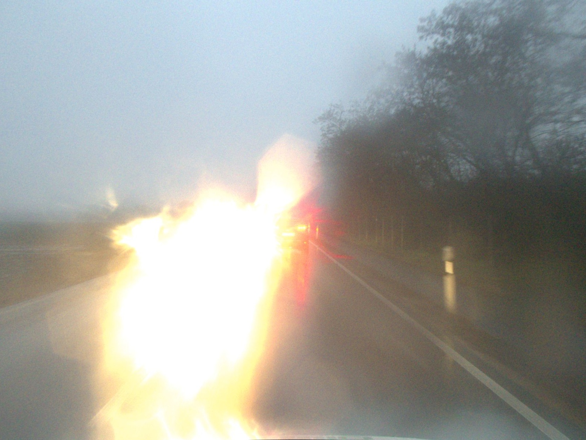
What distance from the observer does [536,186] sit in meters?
24.1

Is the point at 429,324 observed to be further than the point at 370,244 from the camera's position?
No

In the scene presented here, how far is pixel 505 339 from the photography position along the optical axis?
27.2 feet

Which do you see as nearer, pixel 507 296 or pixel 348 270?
pixel 507 296

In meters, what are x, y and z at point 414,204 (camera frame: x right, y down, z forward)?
(8.74, -1.04, 42.70)

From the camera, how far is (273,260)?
23991 millimetres

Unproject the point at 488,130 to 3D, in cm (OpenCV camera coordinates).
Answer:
(705, -307, 2125)

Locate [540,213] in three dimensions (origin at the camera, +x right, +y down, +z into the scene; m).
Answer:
(8.91, -0.20, 21.27)

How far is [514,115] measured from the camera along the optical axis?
61.5 ft

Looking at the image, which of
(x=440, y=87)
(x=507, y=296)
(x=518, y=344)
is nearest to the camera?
(x=518, y=344)

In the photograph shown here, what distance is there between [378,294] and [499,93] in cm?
1390

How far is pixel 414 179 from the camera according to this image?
1399 inches

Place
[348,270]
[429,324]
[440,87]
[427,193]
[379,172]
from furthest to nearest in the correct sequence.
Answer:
[379,172]
[427,193]
[440,87]
[348,270]
[429,324]

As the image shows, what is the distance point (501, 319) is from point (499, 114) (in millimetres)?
11843

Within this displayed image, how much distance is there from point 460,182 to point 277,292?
10.9m

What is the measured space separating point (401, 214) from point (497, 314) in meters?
33.3

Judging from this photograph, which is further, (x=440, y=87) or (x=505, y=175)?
(x=440, y=87)

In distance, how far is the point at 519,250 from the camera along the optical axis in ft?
68.5

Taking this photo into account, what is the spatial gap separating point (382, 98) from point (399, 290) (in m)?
20.8

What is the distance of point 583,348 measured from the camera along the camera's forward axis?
8.12 meters

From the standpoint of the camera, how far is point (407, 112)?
27843 mm

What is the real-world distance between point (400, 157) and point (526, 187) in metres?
6.68

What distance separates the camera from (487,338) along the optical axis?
8116 mm
